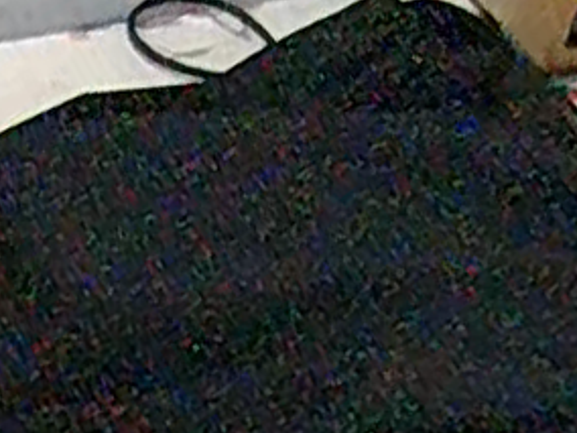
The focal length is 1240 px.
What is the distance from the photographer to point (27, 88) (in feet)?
1.625

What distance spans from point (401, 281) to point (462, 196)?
36 mm

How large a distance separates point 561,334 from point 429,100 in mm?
90

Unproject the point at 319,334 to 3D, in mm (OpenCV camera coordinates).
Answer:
(9, 35, 373)

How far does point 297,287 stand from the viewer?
377mm

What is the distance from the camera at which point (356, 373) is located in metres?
0.368

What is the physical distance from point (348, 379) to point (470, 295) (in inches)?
1.86

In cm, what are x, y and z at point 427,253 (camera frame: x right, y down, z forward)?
(4.3, 1.1, 38.7)

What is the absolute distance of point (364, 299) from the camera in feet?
1.244

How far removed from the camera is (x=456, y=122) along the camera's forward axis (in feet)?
1.352

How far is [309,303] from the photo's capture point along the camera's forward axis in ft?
1.234

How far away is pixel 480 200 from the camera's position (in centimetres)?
39.8

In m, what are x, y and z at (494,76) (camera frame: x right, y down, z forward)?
(0.072, -0.049, 0.434)

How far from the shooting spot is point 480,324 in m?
0.378

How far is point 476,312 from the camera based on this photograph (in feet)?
1.246
